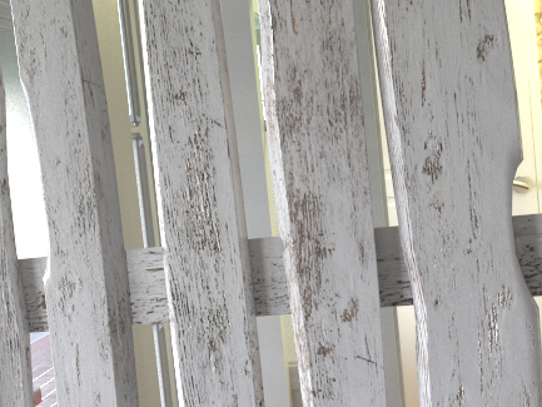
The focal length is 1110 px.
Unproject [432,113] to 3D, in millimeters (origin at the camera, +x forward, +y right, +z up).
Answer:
(1621, 230, 129)

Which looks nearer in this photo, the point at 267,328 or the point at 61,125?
the point at 61,125

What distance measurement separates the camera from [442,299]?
64.4 inches

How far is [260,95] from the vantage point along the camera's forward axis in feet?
13.0

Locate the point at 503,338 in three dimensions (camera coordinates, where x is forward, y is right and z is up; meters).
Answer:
(1.63, 0.33, -0.20)

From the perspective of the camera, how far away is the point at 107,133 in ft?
5.58

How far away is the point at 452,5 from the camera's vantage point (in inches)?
63.2

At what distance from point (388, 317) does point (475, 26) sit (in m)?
2.47

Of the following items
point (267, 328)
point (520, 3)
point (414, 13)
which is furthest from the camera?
point (520, 3)

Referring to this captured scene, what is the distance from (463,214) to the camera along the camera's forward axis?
63.9 inches

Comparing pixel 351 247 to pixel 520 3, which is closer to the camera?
pixel 351 247

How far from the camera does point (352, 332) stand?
5.44ft

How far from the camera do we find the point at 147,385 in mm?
2072

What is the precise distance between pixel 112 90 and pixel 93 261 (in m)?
0.44

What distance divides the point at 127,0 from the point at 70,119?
3.00ft

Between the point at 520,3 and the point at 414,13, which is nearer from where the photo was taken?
the point at 414,13

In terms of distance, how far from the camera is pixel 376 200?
396 centimetres

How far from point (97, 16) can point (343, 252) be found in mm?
666

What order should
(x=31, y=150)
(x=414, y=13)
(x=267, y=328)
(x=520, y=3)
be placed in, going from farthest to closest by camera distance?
(x=31, y=150) > (x=520, y=3) > (x=267, y=328) > (x=414, y=13)

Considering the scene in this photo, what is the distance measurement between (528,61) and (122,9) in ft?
9.41

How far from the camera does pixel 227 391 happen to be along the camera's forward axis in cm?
169

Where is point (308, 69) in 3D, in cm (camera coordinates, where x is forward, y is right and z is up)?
(164, 5, 20)

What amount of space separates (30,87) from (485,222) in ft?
2.34
